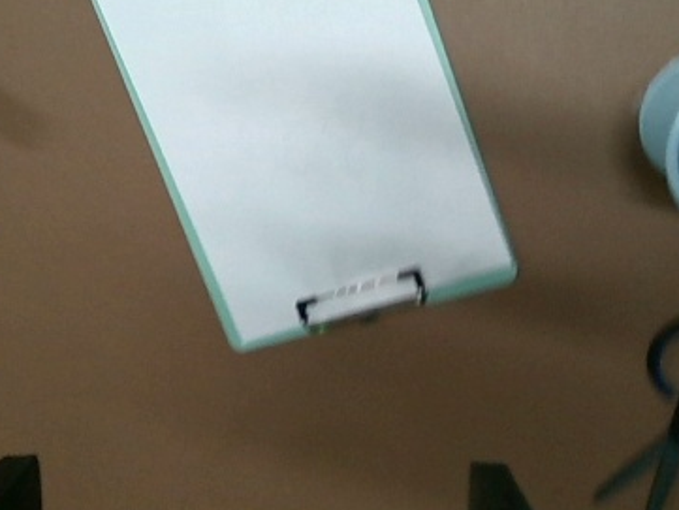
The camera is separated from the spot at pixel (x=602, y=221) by 18.7 inches.
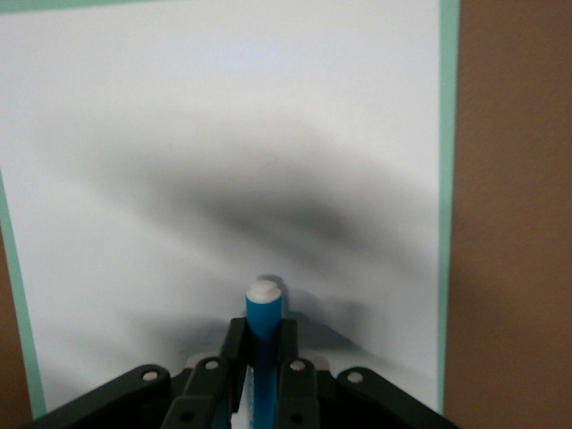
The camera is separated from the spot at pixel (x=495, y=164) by 6.2 inches.
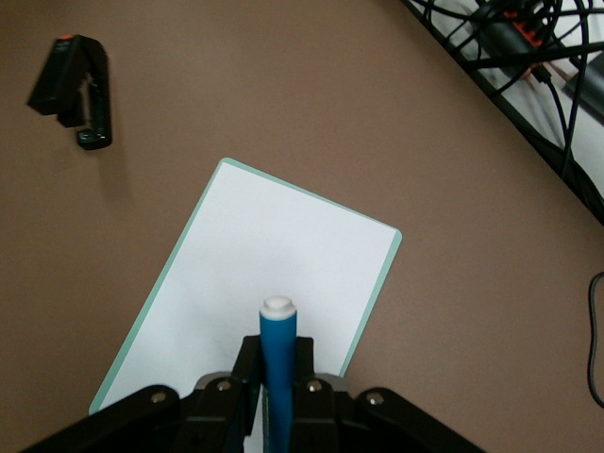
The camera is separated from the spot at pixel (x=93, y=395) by 14.7 inches.
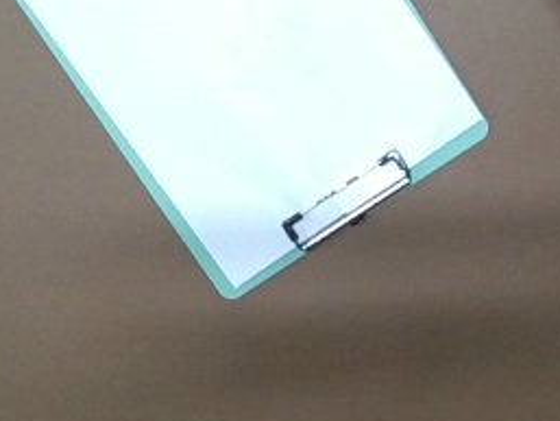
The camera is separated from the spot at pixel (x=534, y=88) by 22.2 inches.
